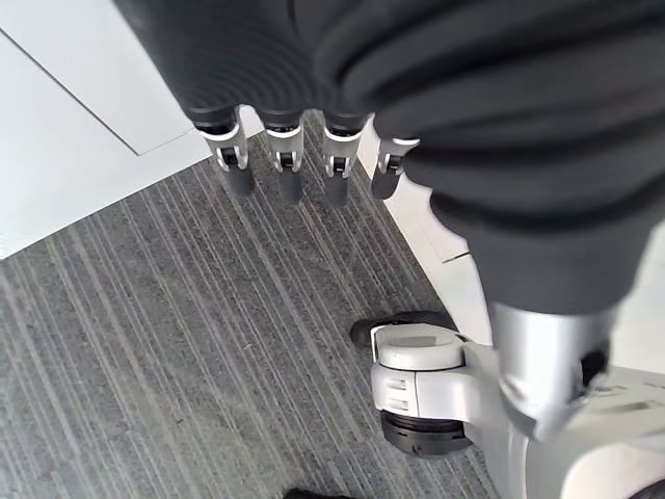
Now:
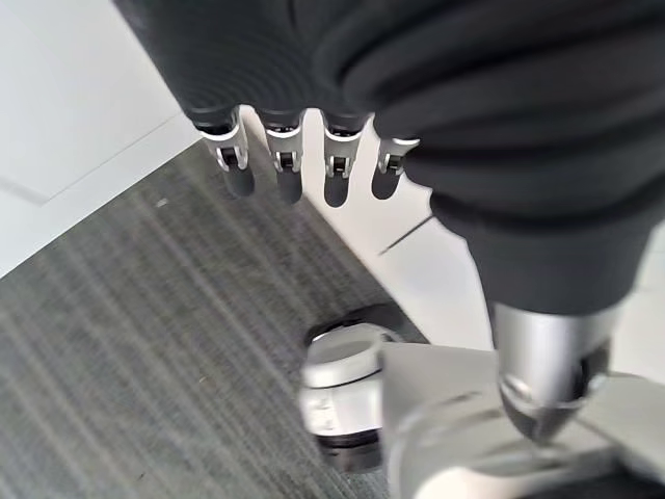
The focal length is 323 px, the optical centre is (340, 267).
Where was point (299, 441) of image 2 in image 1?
[329, 425]
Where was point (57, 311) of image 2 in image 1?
[132, 256]
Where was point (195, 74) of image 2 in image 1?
on the gripper
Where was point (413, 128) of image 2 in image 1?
on the gripper
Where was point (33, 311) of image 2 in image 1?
[111, 252]
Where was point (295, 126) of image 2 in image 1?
on the gripper
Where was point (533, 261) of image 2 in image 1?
on the gripper
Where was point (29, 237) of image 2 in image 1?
[120, 184]
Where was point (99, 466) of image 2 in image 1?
[144, 404]
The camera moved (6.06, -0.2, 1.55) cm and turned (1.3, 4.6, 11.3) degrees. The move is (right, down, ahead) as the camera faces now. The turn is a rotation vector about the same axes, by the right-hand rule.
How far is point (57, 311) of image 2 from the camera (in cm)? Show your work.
In image 1: (132, 256)
Lens distortion: small
Corrected for the turn = (132, 256) rotated by (-1.3, -4.6, -11.3) degrees = (96, 309)
Disparity in x = 96 - 57 = 39 px
Pixels from centre = 96 - 340 = -244 px
Depth = (focal length × move right - pixels from centre × move ahead) / disparity = (323 × 6.06 - (-244) × 1.55) / 39 = (1957.38 - (-378.2)) / 39 = 2335.58 / 39 = 59.9 cm
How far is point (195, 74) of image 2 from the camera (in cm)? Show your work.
In image 1: it moves with the camera, so can't triangulate
Estimated depth ≈ 7.6 cm
